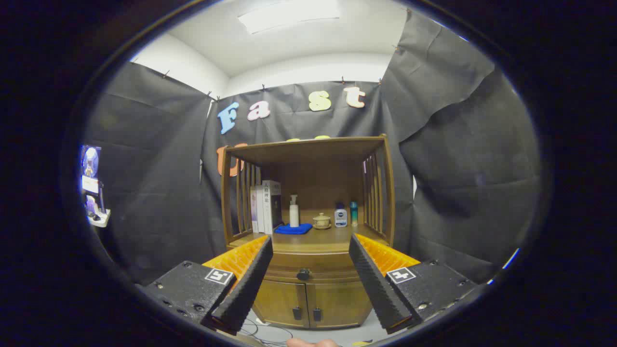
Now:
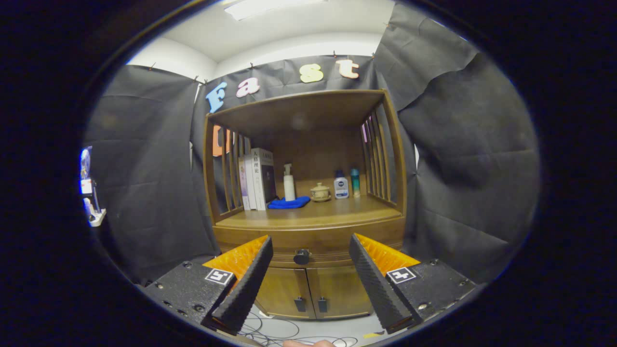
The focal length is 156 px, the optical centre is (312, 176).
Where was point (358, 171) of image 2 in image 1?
[357, 204]
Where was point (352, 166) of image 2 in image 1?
[351, 198]
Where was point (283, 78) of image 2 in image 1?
[292, 105]
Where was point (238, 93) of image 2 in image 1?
[249, 116]
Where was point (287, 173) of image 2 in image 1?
[293, 203]
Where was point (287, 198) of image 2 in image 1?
[292, 225]
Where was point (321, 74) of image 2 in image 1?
[329, 102]
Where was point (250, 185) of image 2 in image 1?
[260, 212]
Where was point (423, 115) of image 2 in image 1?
[423, 148]
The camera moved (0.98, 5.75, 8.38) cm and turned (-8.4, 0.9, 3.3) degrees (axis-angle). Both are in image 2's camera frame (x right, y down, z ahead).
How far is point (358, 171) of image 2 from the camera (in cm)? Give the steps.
Same point in image 1: (357, 204)
Lens distortion: small
Without the rotation = (357, 204) rotated by (8.4, -0.9, -3.3) degrees = (355, 178)
Parallax in y = 178 - 171 = 7 px, too small to triangulate
Depth by eye: about 66.2 cm
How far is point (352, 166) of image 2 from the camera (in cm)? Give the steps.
Same point in image 1: (351, 198)
Lens distortion: small
Without the rotation = (351, 198) rotated by (8.4, -0.9, -3.3) degrees = (349, 173)
Parallax in y = 173 - 166 = 7 px, too small to triangulate
Depth by eye: about 68.5 cm
